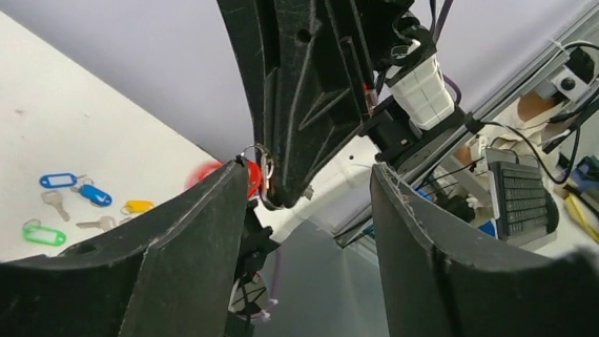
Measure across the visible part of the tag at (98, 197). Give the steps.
Actual span ≈ 4.8 cm
Opposite edges: (81, 188), (111, 204)
Span in pixels = √((111 − 81)² + (204 − 188)²) = 34 px
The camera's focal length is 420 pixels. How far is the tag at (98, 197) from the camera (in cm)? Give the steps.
Depth = focal length × actual span / span in pixels = 420 × 4.8 / 34 = 59.3 cm
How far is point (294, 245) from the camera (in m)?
0.839
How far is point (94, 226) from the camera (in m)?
0.578
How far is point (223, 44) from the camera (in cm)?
80.2
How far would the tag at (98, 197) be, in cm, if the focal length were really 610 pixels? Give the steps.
Depth = focal length × actual span / span in pixels = 610 × 4.8 / 34 = 86.1 cm
